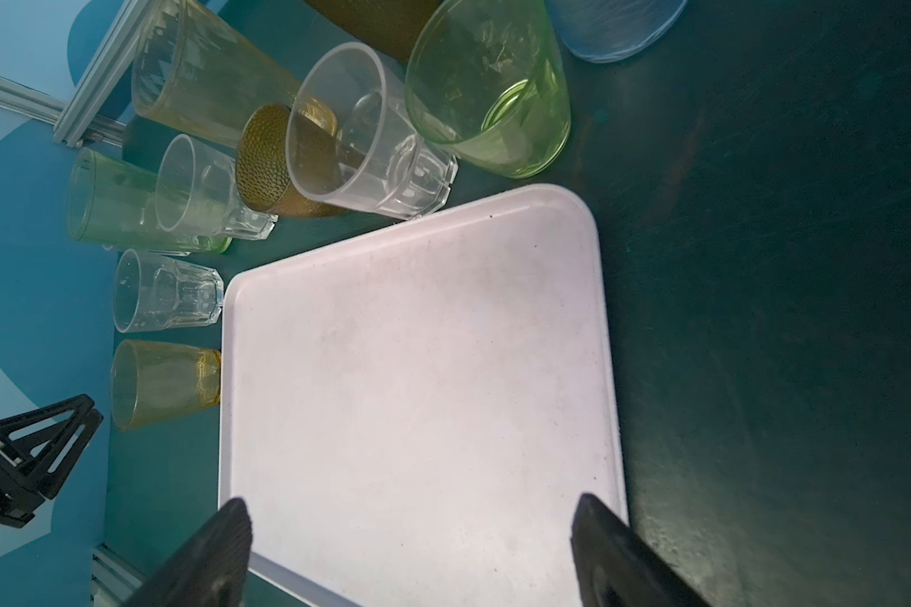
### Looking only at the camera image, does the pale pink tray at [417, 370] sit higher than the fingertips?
Yes

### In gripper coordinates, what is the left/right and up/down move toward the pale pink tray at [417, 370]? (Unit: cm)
1.0 cm right; 6.7 cm down

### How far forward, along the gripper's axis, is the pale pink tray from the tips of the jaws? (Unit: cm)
Approx. 16.0 cm

